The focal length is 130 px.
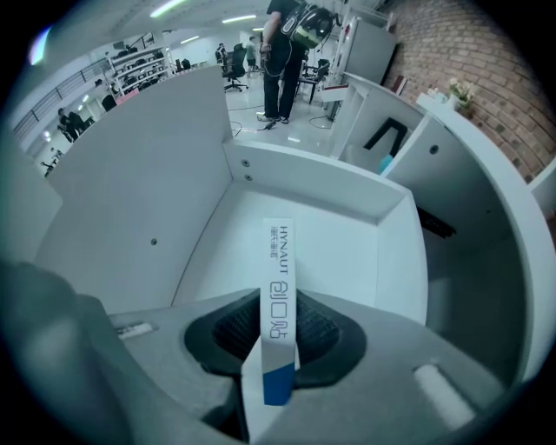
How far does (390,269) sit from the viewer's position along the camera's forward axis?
0.151 metres

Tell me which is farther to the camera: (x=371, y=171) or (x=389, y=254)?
(x=371, y=171)

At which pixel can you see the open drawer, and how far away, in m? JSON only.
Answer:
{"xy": [347, 261], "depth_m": 0.186}

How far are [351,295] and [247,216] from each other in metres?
0.201

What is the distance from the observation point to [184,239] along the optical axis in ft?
0.504

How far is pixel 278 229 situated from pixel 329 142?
5.377 feet

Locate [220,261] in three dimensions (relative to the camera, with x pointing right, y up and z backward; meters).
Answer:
(-0.083, -0.056, -0.177)

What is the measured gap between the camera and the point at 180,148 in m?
0.107

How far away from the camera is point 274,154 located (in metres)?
0.173

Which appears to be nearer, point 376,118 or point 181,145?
point 181,145

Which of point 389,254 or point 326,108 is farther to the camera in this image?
point 326,108

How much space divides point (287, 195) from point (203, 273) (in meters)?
0.183

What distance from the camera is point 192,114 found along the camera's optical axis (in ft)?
0.331

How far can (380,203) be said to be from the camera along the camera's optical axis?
0.186 m

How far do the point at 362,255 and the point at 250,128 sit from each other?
173.7 centimetres

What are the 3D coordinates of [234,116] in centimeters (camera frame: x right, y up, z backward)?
(-62.4, 153.2, -153.6)

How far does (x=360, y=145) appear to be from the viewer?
1.977ft

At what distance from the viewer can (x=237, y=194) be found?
0.224 m
